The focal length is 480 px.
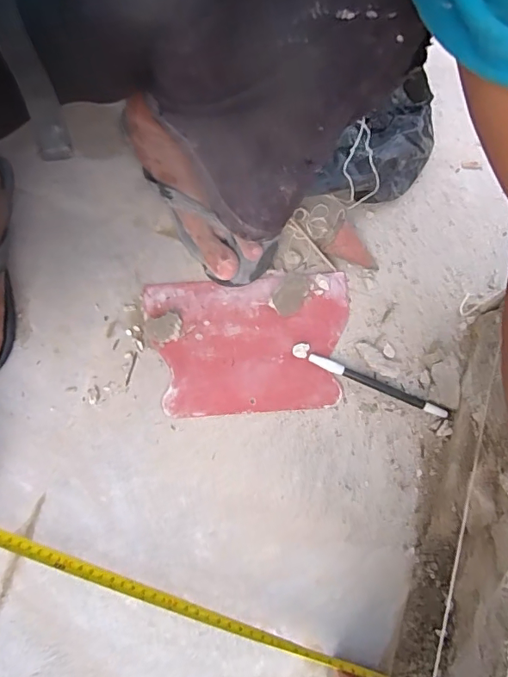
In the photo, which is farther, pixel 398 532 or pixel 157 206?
pixel 157 206

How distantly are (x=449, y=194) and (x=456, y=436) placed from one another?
0.279 metres

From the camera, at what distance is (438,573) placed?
0.442 m

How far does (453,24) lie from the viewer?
6.48 inches

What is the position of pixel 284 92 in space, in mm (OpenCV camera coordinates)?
(17, -136, 267)

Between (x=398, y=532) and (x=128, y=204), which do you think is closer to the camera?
(x=398, y=532)

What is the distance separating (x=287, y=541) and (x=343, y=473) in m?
0.084

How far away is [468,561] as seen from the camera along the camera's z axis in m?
0.408

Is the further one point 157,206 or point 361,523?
point 157,206

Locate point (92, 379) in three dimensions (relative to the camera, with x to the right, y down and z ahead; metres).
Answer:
(-0.166, 0.042, 0.494)

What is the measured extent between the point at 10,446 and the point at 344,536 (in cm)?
33.9

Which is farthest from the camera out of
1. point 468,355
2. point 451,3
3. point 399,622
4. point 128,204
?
point 128,204

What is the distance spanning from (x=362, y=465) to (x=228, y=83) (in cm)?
35.9

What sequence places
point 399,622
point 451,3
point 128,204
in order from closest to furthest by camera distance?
point 451,3, point 399,622, point 128,204

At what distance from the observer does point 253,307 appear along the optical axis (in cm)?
51.3

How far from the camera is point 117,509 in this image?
1.517ft

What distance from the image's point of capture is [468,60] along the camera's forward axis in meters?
0.169

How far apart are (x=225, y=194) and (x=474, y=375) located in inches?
11.33

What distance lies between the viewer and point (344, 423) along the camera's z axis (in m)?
0.486

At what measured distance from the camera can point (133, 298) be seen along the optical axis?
0.519m

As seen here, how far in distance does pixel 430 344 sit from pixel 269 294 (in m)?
0.176

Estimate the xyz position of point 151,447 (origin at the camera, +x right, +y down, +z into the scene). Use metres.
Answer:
(-0.102, 0.108, 0.477)

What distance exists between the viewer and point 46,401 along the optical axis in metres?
0.489
